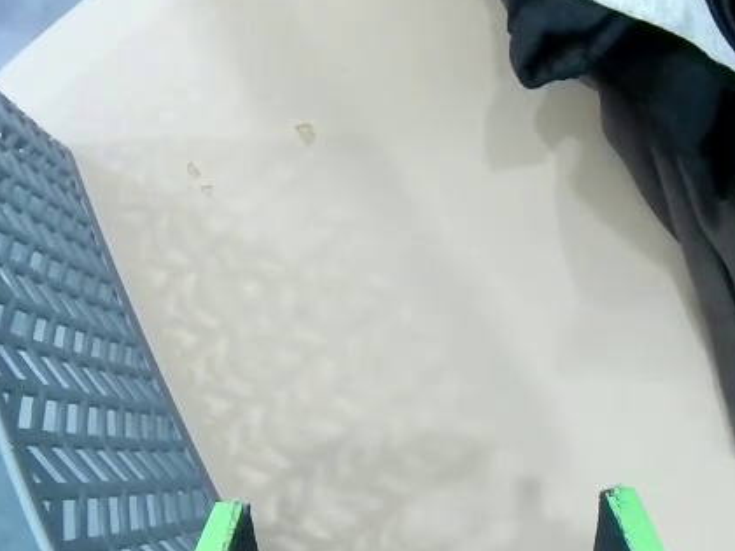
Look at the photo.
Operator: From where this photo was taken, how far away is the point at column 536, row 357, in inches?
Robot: Roughly 9.7 in from the viewpoint.
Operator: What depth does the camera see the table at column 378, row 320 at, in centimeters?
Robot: Roughly 26.5 cm from the viewpoint.
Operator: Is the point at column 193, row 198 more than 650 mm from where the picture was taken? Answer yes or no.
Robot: no
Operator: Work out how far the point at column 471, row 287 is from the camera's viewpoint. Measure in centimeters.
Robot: That's 25.9 cm.
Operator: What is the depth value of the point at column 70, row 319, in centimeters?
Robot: That's 23.0 cm.
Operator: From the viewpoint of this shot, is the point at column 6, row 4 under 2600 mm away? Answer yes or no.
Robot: yes
